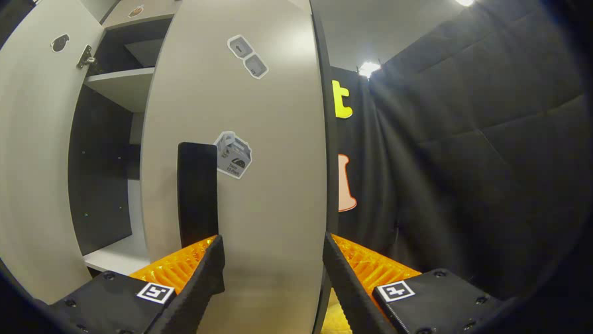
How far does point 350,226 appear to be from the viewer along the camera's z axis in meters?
0.905

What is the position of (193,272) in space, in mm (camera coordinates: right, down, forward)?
(-53, 67, 91)

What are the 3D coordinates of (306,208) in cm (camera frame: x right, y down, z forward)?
(1.3, 6.0, 26.7)

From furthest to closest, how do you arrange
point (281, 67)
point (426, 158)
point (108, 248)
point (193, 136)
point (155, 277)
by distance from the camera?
point (426, 158) → point (108, 248) → point (281, 67) → point (193, 136) → point (155, 277)

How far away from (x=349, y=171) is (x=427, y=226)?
1.552 ft

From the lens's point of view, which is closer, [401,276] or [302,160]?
[401,276]

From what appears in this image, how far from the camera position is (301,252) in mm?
263

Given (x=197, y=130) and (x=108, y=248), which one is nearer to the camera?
(x=197, y=130)

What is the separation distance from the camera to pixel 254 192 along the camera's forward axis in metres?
0.228

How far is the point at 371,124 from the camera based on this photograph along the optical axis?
104.7 centimetres

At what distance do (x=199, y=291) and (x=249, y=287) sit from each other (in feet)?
0.575

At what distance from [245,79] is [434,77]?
86.9 cm

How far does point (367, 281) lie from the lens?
8.7cm

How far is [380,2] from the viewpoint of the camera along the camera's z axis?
103.3 cm

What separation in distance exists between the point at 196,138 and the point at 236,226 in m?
0.115

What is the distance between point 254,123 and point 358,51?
4.477 feet

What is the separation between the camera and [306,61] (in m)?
0.281

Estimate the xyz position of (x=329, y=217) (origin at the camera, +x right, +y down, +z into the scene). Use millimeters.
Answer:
(48, 81, 292)

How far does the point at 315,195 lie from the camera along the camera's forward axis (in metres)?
0.275

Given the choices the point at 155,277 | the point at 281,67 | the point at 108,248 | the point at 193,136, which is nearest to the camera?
the point at 155,277

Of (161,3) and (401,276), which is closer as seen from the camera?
(401,276)

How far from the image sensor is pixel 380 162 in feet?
3.270

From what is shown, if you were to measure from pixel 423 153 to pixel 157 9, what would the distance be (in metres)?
1.079
